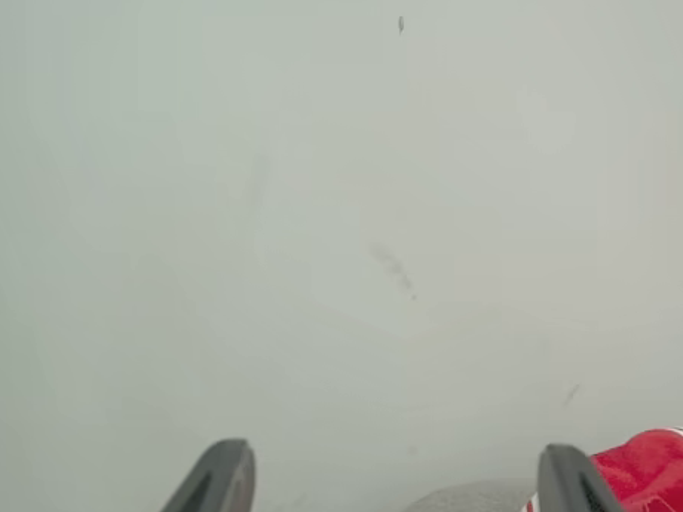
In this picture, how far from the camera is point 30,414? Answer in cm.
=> 58.8 cm
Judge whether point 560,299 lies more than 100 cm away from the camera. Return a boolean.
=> false
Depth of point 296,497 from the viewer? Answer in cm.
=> 60.0 cm
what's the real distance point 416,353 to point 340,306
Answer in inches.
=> 2.8 in
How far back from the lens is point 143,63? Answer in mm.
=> 528 mm
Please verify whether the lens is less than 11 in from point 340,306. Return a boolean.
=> false
